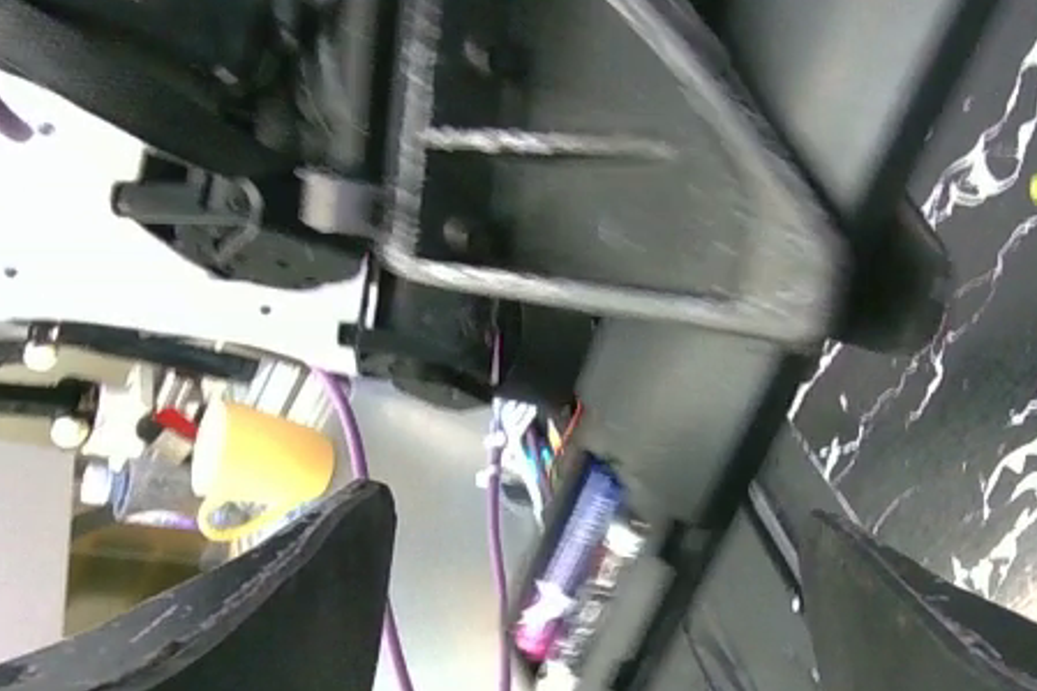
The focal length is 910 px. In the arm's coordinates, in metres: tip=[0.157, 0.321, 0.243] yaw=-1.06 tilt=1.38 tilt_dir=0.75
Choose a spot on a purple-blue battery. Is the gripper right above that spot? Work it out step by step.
Purple-blue battery: pixel (553, 599)
Where the gripper would land: (598, 538)
Error right in the image ≈ -0.016 m
Error up in the image ≈ -0.007 m
Image right, in the arm's axes = (cos(yaw), sin(yaw)) = (cos(-1.06), sin(-1.06)) = (0.489, -0.872)
Image up, in the arm's axes = (-sin(yaw), cos(yaw)) = (0.872, 0.489)
Move = error right × image right + error up × image up = -0.016 × (0.489, -0.872) + (-0.007) × (0.872, 0.489) = (-0.014, 0.011) m
Target = tip + move = (0.157, 0.321) + (-0.014, 0.011) = (0.143, 0.332) m
Length of the move = √((-0.014)² + 0.011²) = 0.018 m
Lined up (within 0.02 m)? 0.018 < 0.02, so yes
